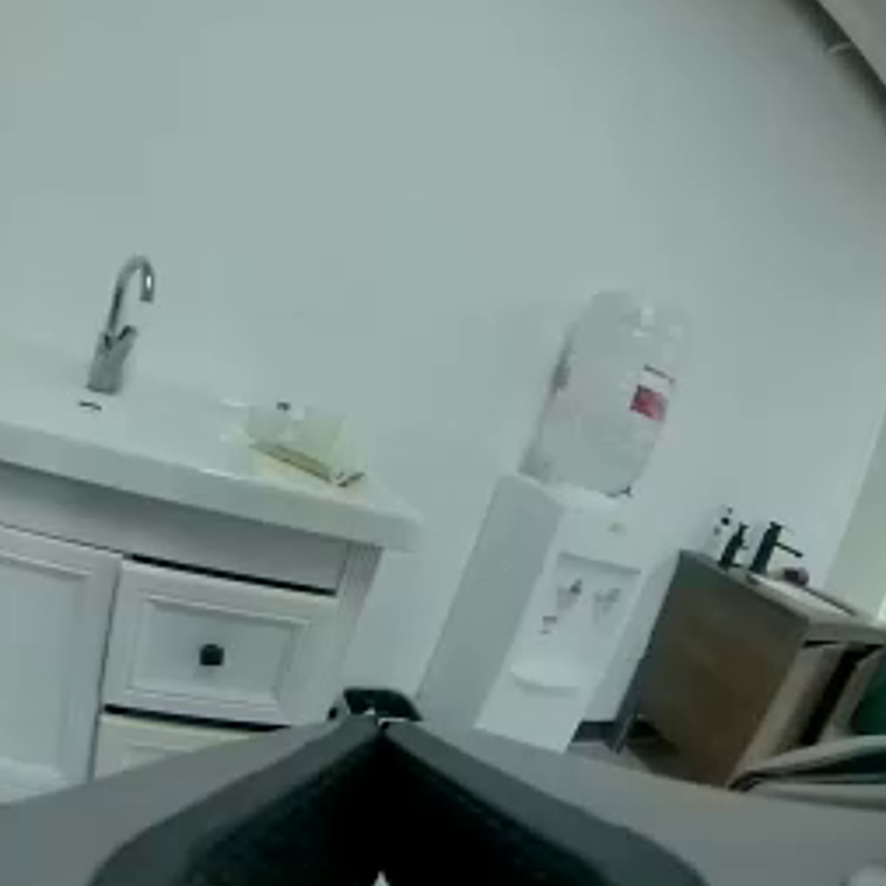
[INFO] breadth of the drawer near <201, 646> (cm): 30
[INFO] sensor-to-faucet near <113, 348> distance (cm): 87
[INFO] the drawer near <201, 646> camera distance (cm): 67
